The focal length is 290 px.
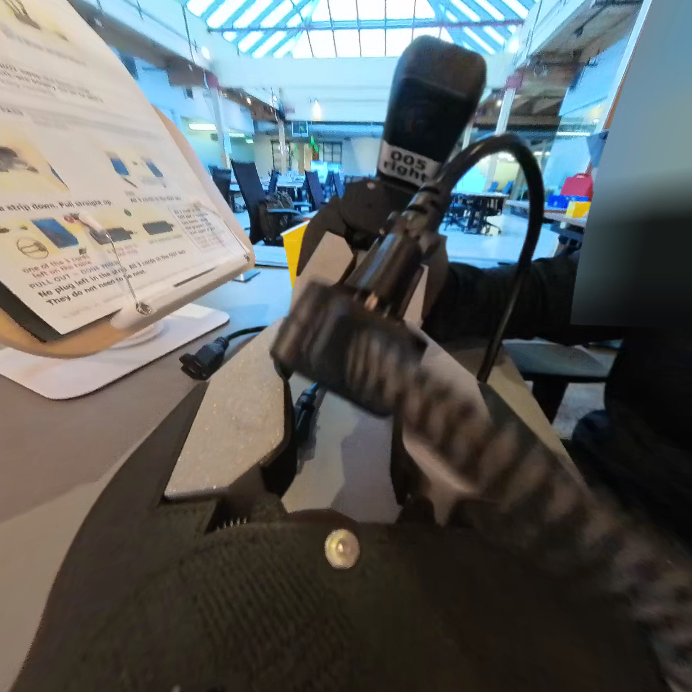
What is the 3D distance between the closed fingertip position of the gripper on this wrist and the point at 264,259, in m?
0.652

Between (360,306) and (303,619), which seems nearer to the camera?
(303,619)

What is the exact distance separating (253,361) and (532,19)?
24.752 ft

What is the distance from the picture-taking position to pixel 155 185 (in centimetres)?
32.7

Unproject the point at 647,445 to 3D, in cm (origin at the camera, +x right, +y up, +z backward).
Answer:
(28.5, -9.4, -27.4)

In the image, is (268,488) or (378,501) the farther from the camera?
(378,501)

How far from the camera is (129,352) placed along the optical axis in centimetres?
34.6

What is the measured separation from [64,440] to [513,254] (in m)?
4.655

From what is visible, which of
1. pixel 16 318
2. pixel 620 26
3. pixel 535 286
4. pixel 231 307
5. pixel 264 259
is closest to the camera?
pixel 16 318

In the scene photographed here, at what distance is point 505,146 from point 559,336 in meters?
0.384

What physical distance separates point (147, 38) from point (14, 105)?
23.533 feet

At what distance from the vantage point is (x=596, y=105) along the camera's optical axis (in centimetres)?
452.4

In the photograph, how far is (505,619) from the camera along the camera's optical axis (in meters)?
0.043

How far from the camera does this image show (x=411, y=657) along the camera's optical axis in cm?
3.9

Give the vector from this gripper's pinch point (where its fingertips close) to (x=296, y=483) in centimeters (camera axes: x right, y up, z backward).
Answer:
(-3.6, -11.5, -5.9)

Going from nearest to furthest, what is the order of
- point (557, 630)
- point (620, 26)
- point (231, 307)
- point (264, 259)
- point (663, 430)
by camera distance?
1. point (557, 630)
2. point (663, 430)
3. point (231, 307)
4. point (264, 259)
5. point (620, 26)

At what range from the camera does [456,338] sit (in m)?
0.410

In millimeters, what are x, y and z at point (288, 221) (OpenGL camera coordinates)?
(-434, 947, -2207)

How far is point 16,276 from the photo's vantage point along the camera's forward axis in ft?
0.629

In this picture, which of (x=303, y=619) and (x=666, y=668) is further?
(x=666, y=668)

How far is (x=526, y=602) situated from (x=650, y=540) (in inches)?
12.91

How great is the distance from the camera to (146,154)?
1.091 ft

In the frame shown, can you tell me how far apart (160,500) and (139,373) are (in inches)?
12.51

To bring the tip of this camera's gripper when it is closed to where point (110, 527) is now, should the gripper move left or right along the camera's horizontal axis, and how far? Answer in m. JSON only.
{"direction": "left", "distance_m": 0.045}

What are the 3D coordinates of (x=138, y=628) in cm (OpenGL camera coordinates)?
(-3.0, -4.0, -4.1)

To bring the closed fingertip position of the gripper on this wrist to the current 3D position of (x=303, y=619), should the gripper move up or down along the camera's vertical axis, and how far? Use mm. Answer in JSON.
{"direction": "down", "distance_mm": 54}

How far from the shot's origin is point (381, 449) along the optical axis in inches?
9.49
